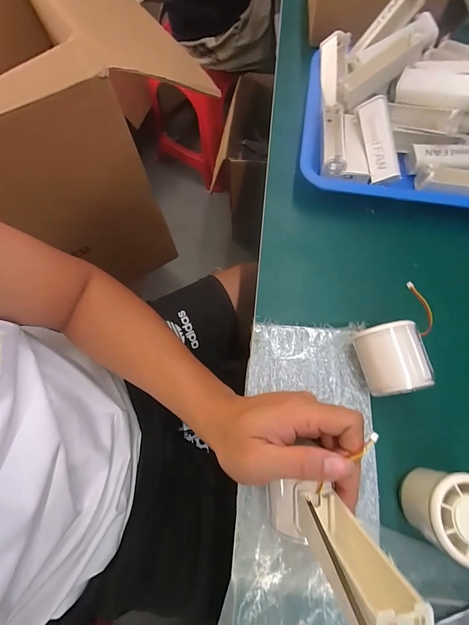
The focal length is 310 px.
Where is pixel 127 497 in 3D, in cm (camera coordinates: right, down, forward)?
(-11.9, 20.7, 36.5)

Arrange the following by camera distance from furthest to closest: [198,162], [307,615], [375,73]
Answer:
[198,162] → [375,73] → [307,615]

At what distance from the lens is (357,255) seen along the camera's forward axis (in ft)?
1.251

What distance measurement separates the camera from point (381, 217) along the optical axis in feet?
1.241

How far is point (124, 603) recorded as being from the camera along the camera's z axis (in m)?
0.440

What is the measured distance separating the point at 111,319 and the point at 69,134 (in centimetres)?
23.2

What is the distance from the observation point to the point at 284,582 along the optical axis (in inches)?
10.47

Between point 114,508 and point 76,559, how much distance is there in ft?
0.157

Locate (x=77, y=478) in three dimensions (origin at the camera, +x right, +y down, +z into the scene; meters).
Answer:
(-0.149, 0.157, 0.308)

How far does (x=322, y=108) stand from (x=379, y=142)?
89mm

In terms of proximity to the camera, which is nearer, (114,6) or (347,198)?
(347,198)

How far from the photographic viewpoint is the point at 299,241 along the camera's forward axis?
39.1cm

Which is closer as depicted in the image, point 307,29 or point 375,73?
point 375,73

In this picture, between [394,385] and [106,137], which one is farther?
[106,137]

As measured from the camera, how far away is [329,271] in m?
0.387

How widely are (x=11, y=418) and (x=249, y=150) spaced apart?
1146 mm

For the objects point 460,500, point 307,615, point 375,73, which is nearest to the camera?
point 460,500

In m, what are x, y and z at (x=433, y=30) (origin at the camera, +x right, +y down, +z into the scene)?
(0.255, -0.362, 0.374)

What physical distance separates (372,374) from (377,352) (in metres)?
0.021

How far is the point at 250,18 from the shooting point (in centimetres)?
78.7

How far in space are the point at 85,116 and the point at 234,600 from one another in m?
0.492

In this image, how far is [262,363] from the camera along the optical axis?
325mm

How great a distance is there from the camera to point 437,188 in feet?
1.151
